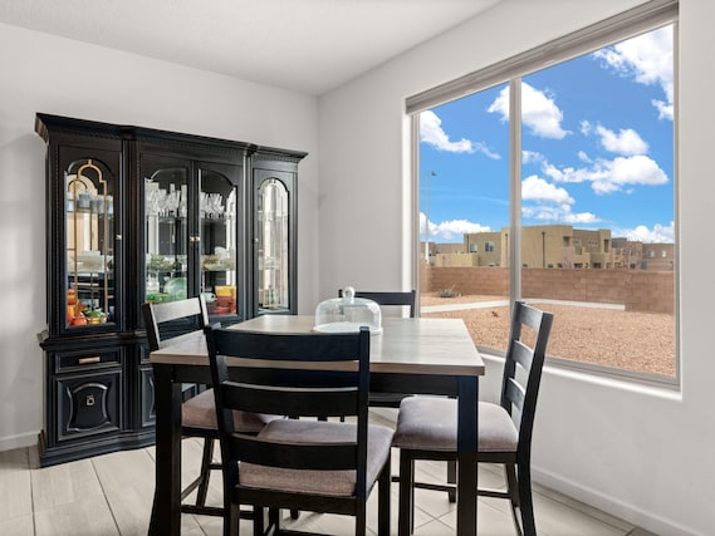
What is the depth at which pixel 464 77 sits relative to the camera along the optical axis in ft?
9.98

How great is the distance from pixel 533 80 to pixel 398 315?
1807 millimetres

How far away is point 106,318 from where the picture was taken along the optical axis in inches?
120

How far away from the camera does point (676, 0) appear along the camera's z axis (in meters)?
2.04

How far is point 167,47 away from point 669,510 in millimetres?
3970

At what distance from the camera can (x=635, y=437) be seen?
2.16 m

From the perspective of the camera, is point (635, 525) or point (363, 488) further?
point (635, 525)

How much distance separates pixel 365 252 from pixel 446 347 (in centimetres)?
221

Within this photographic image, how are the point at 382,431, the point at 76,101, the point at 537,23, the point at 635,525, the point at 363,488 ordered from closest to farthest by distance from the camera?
the point at 363,488 < the point at 382,431 < the point at 635,525 < the point at 537,23 < the point at 76,101

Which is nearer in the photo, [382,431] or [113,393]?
[382,431]

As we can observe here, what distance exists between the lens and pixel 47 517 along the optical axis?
7.26 feet

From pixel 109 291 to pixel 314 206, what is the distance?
195 cm

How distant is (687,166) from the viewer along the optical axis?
6.51ft

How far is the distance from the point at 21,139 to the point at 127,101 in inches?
29.1

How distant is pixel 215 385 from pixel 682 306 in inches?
74.8

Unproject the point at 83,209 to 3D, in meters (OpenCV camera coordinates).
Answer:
(-1.70, -0.37, 2.98)

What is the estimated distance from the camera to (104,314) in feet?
9.99

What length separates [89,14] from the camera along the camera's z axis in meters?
2.92

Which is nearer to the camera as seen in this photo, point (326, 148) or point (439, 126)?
point (439, 126)

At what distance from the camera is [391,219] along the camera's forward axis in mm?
3633

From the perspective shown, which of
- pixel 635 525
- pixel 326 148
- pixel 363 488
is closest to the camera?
pixel 363 488

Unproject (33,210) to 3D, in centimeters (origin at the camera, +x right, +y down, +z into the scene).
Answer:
(-212, -38, 313)

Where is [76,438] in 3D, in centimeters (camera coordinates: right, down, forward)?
(-169, 103, 289)
